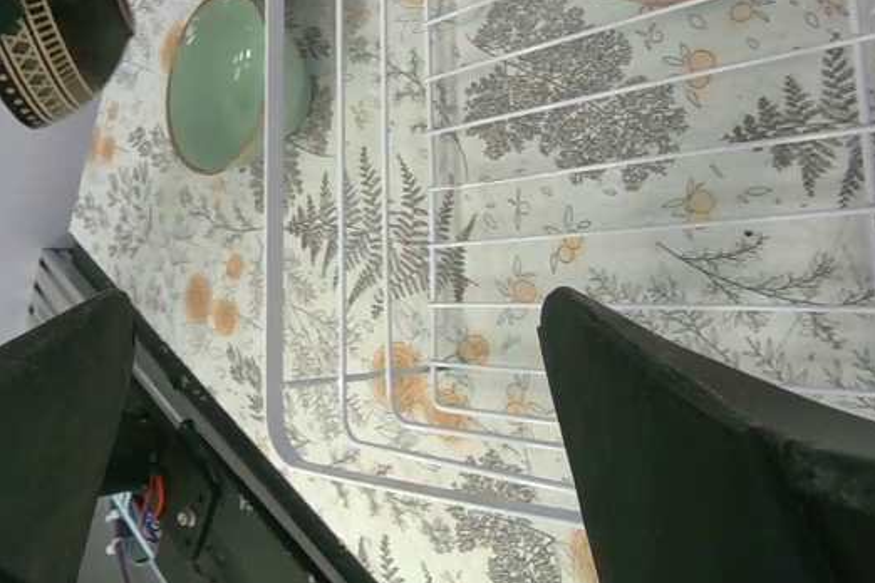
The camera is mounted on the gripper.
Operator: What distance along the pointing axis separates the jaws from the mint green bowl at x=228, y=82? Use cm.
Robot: 31.1
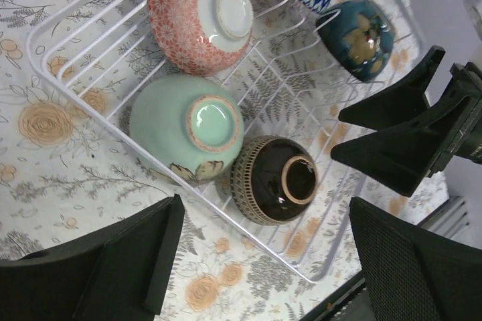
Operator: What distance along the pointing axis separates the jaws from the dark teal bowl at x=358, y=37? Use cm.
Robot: 27.5
